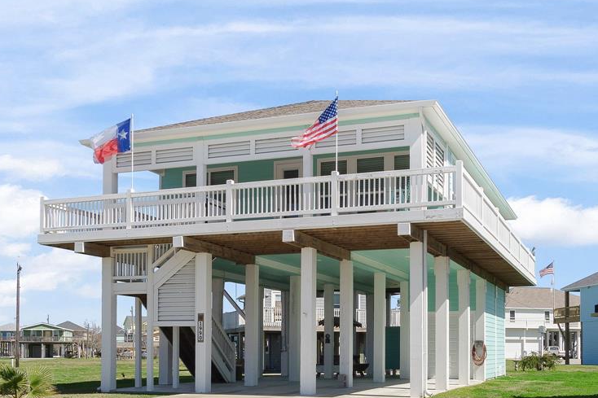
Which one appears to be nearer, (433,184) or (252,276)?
(433,184)

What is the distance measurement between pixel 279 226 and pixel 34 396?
6.75 m

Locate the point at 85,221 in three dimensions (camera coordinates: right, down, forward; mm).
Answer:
(-5790, 619, 24335)

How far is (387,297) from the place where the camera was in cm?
4171

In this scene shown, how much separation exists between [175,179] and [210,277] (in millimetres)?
4310

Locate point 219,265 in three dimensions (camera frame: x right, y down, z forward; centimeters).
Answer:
(-257, 216, 2900)

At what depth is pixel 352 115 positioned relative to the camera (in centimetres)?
2265

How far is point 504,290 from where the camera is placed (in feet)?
125

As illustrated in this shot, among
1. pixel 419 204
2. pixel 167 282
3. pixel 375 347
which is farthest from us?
pixel 375 347

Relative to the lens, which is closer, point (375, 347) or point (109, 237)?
point (109, 237)

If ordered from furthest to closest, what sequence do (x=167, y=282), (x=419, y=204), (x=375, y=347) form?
(x=375, y=347)
(x=167, y=282)
(x=419, y=204)

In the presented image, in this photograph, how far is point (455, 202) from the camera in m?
19.9

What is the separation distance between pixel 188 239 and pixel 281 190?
2.88 metres

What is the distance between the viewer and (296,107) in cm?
2614

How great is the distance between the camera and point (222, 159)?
24492mm

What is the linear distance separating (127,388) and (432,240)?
9.73m

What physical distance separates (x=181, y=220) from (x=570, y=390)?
11.5m

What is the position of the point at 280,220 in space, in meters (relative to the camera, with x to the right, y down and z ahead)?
(-0.44, 0.51, 21.64)

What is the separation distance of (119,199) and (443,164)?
904 cm

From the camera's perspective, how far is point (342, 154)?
2459 centimetres

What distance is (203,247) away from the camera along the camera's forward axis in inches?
919

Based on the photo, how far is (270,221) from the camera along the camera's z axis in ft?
71.5
